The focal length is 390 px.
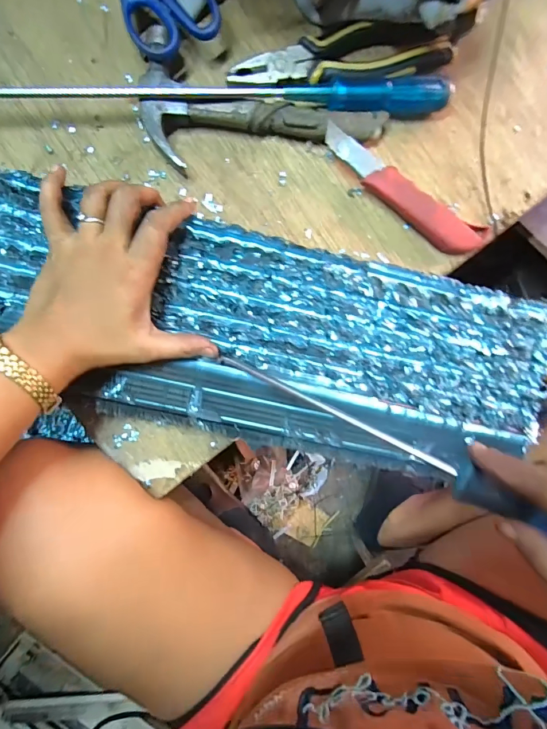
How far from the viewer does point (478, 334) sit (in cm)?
33.3

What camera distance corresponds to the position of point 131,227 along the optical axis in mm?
274

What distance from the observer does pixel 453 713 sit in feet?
0.65

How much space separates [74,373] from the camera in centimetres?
27.4

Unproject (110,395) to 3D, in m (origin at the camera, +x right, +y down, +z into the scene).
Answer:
(-0.131, 0.025, 0.315)

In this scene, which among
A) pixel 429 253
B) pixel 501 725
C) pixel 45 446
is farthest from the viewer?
pixel 429 253

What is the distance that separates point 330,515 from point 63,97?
0.67 metres

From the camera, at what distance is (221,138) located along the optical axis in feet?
1.13

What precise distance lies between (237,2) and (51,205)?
0.807 feet

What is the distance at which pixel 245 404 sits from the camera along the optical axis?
32.8 cm

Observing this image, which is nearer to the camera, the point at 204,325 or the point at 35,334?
the point at 35,334

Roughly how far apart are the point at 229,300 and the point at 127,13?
0.786ft

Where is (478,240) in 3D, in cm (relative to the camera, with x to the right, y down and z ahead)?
(18.2, -11.0, 35.0)

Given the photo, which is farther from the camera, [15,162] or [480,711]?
[15,162]

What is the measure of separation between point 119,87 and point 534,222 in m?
0.48

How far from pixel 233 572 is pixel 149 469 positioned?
12.5 cm

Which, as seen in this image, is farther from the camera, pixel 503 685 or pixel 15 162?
pixel 15 162

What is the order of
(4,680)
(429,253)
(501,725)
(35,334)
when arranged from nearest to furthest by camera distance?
(501,725), (35,334), (429,253), (4,680)

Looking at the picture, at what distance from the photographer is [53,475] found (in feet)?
0.97

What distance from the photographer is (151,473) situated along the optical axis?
13.76 inches

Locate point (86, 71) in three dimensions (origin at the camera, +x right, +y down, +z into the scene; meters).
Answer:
(-0.160, -0.251, 0.336)

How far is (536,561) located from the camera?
0.21 m

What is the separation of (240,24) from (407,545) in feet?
2.07
